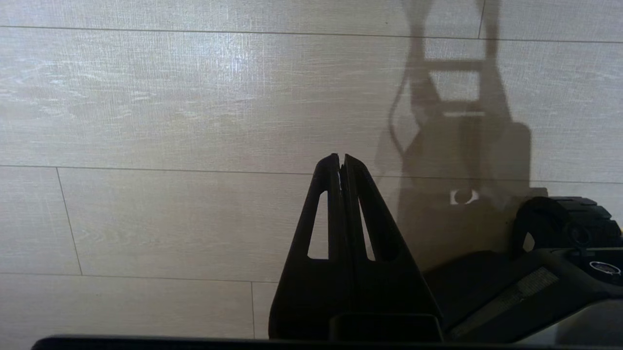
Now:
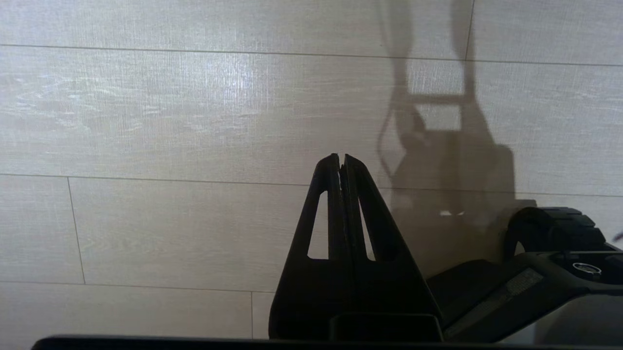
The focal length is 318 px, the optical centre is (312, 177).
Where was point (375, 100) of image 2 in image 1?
[379, 83]
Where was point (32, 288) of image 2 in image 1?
[29, 279]
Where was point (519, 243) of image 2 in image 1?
[528, 234]
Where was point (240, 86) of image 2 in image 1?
[234, 69]
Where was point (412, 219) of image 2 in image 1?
[416, 209]
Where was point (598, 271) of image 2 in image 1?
[618, 271]
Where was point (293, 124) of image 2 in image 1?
[292, 109]
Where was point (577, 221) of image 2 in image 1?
[592, 213]
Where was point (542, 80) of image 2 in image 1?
[561, 60]
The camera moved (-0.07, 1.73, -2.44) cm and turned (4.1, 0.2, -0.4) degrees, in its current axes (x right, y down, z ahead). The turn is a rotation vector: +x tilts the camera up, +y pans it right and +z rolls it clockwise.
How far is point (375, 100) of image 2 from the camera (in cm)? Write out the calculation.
Match in image 1: (379, 83)
Lens distortion: small
Without the rotation = (379, 83) rotated by (-4.1, -0.2, 0.4) degrees = (377, 108)
Parallax in y = 108 − 100 = 8 px, too small to triangulate
Depth by eye ≈ 47.0 cm
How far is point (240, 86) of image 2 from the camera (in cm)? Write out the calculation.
Match in image 1: (234, 69)
Lens distortion: small
Without the rotation = (234, 69) rotated by (-4.1, -0.2, 0.4) degrees = (235, 93)
Parallax in y = 93 − 86 = 7 px, too small to triangulate
Depth by eye ≈ 46.8 cm
